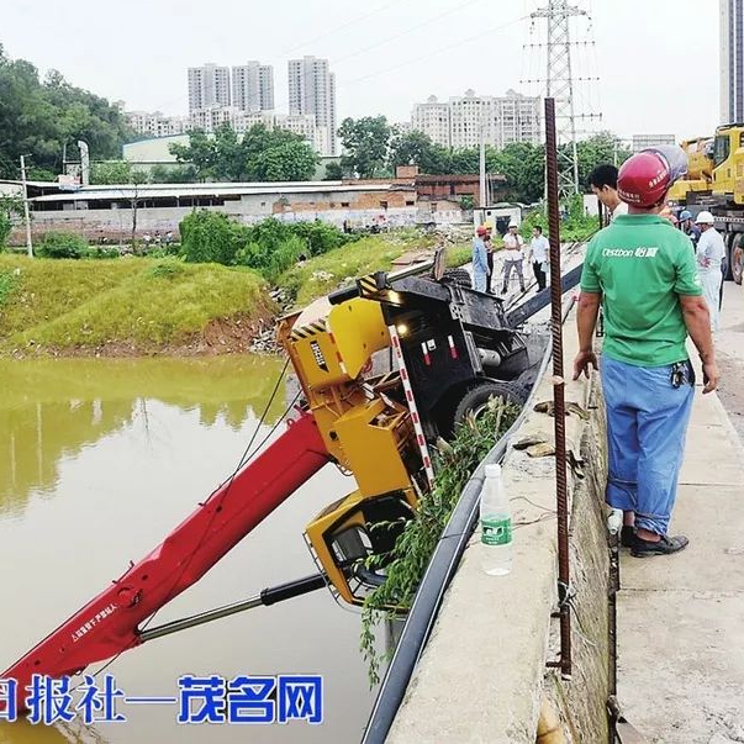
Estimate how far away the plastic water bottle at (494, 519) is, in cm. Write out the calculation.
Edges: (496, 463), (496, 576)
Actual size ≈ 33.8 cm
Size in pixels = 576 − 463 = 113 px
Focal length ≈ 1010 px
Distance = focal length × actual size / size in pixels = 1010 × 33.8 / 113 = 302.1 cm
